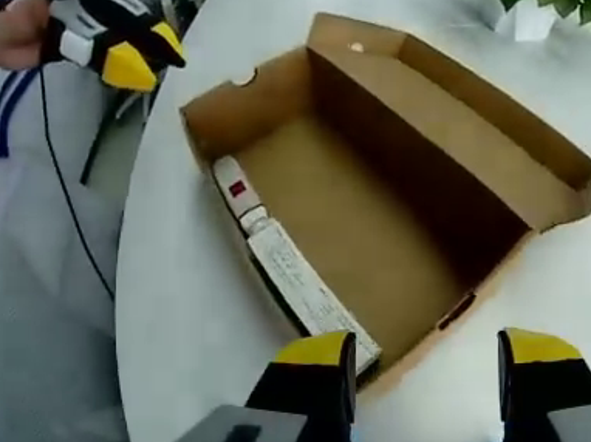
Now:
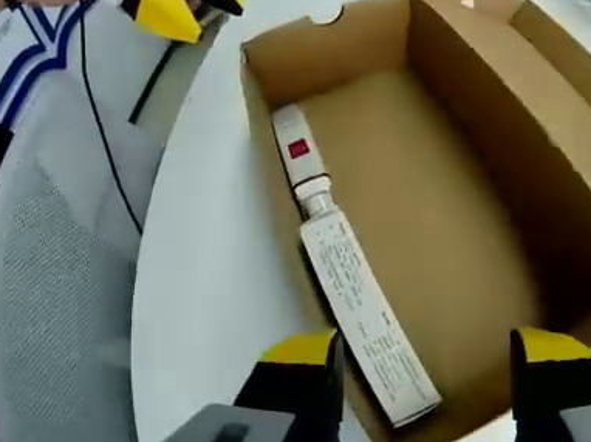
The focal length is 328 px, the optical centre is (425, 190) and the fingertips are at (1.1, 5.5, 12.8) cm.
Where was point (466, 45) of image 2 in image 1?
[359, 85]
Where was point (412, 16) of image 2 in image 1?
[312, 68]
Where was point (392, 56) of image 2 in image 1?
[301, 104]
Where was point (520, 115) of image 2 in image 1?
[413, 135]
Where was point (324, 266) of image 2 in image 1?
[269, 263]
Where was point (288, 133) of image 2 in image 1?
[227, 178]
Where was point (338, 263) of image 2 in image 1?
[279, 258]
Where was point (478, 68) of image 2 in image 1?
[372, 103]
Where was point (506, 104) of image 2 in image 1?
[400, 128]
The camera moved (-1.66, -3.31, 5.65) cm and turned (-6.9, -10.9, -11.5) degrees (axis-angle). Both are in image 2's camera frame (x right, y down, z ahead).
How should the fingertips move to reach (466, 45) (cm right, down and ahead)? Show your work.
In image 1: (359, 85)
Lens distortion: too large to triangulate
Estimated depth ≈ 21.3 cm
Right of the camera ≈ 2.9 cm
Down from the camera ≈ -10.2 cm
From the fingertips = (right, down, depth) - fingertips = (2.9, -10.2, 21.3) - (1.1, 5.5, 12.8) = (1.8, -15.7, 8.5) cm
Is that point where the fingertips would close? no
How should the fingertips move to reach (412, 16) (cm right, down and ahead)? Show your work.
In image 1: (312, 68)
Lens distortion: too large to triangulate
Estimated depth ≈ 26.1 cm
Right of the camera ≈ -1.1 cm
Down from the camera ≈ -15.5 cm
From the fingertips = (right, down, depth) - fingertips = (-1.1, -15.5, 26.1) - (1.1, 5.5, 12.8) = (-2.2, -21.0, 13.3) cm
Is that point where the fingertips would close? no
